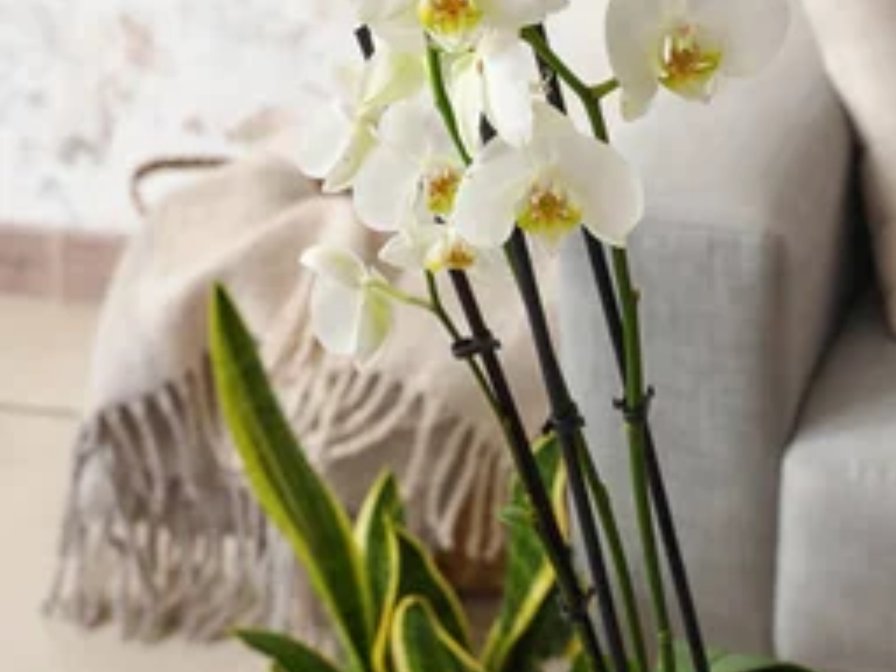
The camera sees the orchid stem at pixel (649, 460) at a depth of 149 centimeters.
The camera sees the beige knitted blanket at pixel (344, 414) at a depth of 252 centimeters.
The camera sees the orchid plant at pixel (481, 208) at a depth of 139 centimeters.
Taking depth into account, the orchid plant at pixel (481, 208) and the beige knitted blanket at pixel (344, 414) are 114 centimeters apart.
